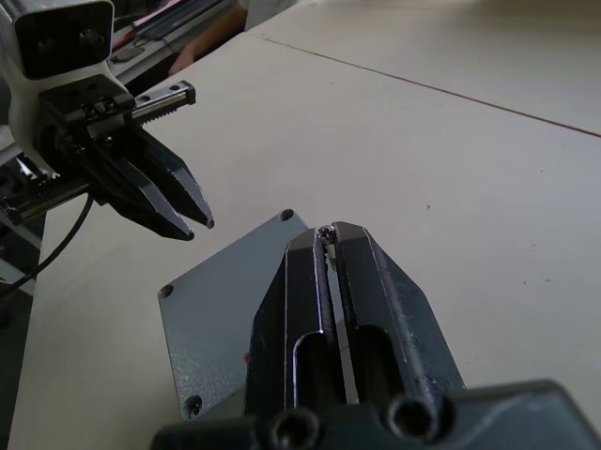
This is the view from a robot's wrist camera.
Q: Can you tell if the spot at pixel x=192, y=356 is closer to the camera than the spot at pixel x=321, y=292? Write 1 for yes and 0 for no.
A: 0
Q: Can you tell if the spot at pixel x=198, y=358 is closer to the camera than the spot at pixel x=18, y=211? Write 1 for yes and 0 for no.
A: 1
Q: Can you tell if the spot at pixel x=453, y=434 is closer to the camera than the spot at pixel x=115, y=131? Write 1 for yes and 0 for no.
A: 1
